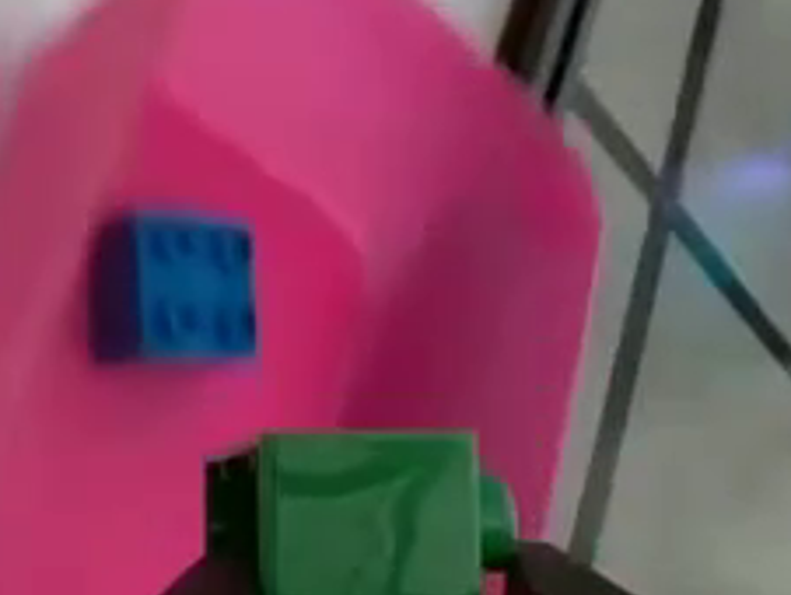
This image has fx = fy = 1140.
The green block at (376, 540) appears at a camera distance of 96 millimeters.
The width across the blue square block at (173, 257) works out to 35 millimeters.
